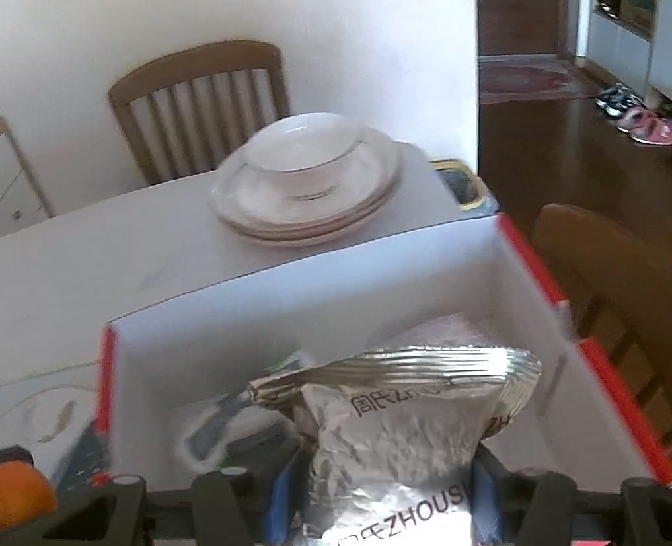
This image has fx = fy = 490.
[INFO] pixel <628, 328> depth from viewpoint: 40.4cm
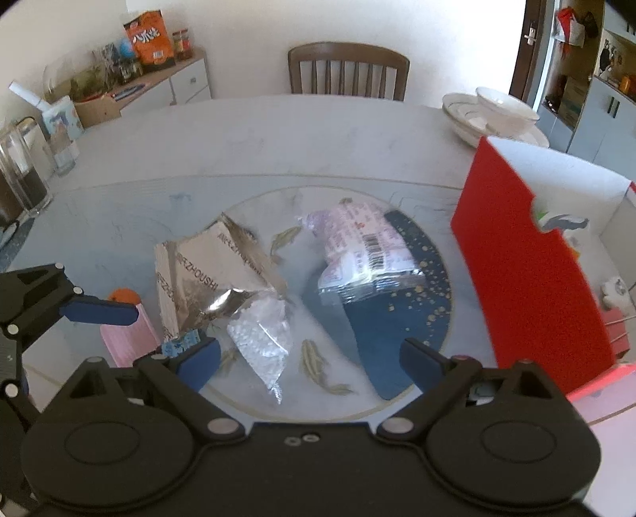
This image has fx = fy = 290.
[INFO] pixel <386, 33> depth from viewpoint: 82.9cm
